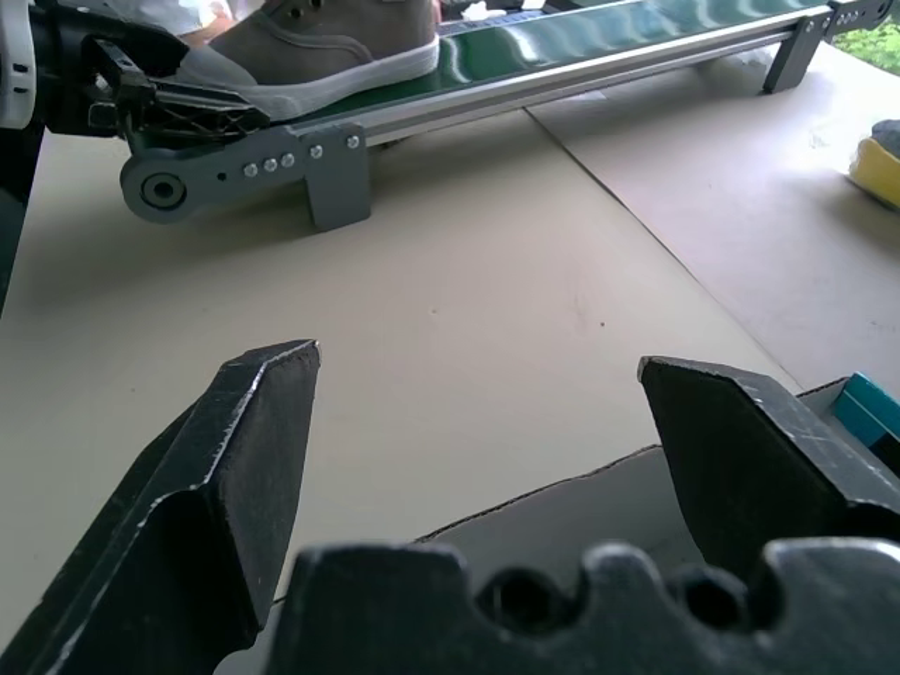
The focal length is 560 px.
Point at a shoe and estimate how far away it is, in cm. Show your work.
Position in the image: (301, 55)
Endpoints: (184, 60), (438, 60)
Size in the image = 438 - 184 = 254 px
Actual size ≈ 14.1 cm
Distance from the camera = focal length × actual size / size in the image = 560 × 14.1 / 254 = 31.1 cm
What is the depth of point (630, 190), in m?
0.39
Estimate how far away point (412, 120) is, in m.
0.32
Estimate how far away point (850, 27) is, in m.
0.48
